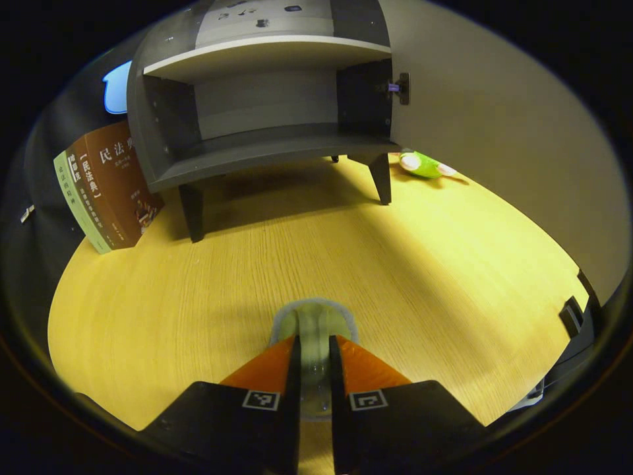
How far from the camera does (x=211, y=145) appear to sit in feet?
1.10

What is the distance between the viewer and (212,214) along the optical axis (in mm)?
371

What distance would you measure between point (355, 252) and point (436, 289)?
12.1cm

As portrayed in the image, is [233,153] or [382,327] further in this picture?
[233,153]

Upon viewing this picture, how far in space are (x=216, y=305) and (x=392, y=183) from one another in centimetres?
42.3

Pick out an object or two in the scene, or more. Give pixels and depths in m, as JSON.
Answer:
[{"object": "grey cabinet", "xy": [263, 125], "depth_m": 0.432}]

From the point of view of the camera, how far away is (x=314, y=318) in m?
0.16

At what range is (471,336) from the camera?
0.16 m

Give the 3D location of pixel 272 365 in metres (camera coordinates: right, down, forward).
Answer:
(-0.024, 0.079, 0.093)

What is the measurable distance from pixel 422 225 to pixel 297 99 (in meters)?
0.43

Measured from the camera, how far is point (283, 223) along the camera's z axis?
1.098ft

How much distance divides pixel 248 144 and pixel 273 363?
0.34 meters

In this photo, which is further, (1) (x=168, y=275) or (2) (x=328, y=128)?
(2) (x=328, y=128)

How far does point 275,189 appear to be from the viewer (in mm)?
434

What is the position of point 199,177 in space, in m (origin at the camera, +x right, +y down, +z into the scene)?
(-0.151, -0.088, 0.232)

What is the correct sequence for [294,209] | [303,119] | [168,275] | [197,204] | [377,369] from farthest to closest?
[303,119] → [294,209] → [197,204] → [168,275] → [377,369]

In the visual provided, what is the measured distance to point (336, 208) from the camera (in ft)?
1.19

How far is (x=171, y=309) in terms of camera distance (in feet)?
0.68
